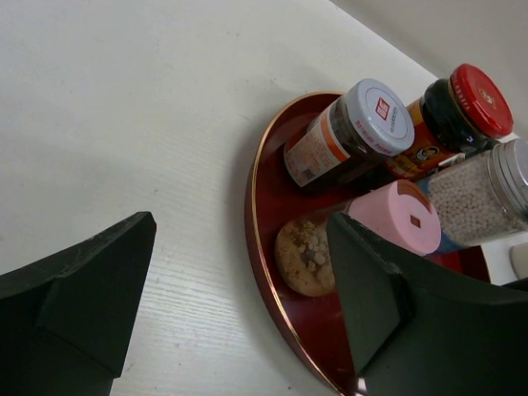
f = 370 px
(1) What lateral offset do the fingertips have to make up to be aligned with the pink shaker near 396,217? Give it in centimetres.
Solution: right: 8.7
